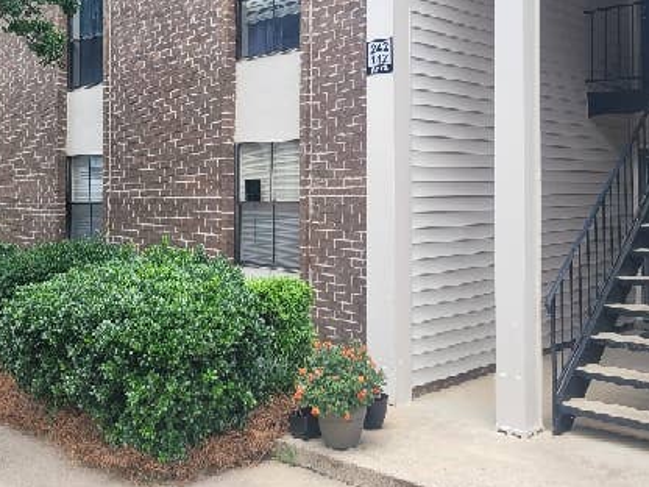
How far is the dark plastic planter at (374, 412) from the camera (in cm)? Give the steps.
Edge pixels: (381, 393), (372, 430)
True size ~ 28.5 cm
Size in pixels = sqrt((381 - 372)**2 + (430 - 393)**2) = 38 px
Focal length ~ 840 px
Depth = focal length * true size / size in pixels = 840 * 28.5 / 38 = 630.0 cm
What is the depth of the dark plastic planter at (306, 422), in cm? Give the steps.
Edge pixels: (304, 407), (304, 440)
True size ~ 24.1 cm
Size in pixels = 440 - 407 = 33 px
Depth = focal length * true size / size in pixels = 840 * 24.1 / 33 = 613.5 cm
